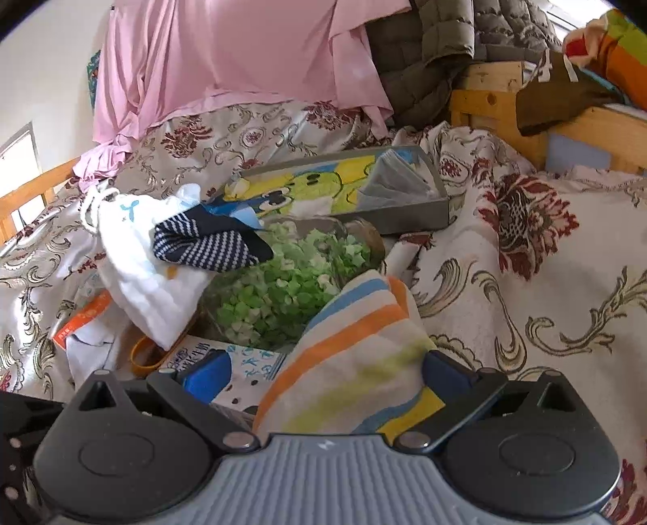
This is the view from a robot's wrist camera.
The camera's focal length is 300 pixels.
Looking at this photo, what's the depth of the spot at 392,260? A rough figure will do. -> About 251 millimeters
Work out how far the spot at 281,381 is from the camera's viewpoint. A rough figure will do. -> About 145 millimeters
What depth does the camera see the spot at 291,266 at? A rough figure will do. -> About 236 millimeters
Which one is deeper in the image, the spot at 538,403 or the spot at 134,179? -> The spot at 134,179
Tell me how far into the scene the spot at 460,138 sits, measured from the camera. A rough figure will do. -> About 411 millimeters
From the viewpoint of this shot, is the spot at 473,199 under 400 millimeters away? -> Yes
